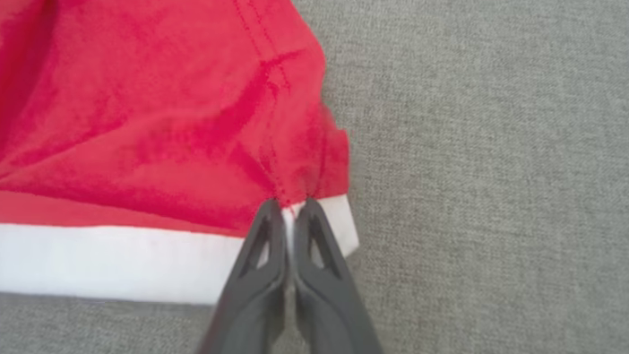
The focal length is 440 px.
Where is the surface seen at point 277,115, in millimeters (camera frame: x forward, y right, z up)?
(130, -11, 18)

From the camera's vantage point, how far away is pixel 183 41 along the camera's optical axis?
154 mm

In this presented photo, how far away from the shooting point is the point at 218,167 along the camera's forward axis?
0.132 m

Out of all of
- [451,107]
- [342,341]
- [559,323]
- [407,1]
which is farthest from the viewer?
[407,1]

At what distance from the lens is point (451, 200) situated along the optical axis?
5.15 inches

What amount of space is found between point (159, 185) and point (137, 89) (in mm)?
40

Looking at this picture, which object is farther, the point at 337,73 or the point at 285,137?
the point at 337,73

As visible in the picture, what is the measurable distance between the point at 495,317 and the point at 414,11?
114 millimetres

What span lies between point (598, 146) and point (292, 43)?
0.338ft

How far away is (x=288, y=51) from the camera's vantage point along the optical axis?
0.475 ft

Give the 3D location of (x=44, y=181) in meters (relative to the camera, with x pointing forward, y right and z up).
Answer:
(0.128, -0.080, -0.001)

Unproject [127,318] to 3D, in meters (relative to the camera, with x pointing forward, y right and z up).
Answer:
(0.118, -0.050, -0.038)

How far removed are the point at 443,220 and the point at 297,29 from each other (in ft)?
0.260

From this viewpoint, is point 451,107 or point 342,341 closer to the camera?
point 342,341

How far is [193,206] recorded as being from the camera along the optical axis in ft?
0.411

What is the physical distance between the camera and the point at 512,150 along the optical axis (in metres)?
0.139

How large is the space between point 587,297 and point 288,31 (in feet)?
0.391

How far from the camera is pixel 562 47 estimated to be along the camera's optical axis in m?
0.160

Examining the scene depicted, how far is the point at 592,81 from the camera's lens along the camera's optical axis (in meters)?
0.152

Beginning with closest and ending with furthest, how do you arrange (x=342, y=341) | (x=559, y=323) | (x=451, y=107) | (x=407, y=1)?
(x=342, y=341) → (x=559, y=323) → (x=451, y=107) → (x=407, y=1)

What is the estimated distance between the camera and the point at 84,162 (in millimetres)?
130

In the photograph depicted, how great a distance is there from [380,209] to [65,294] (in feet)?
0.298
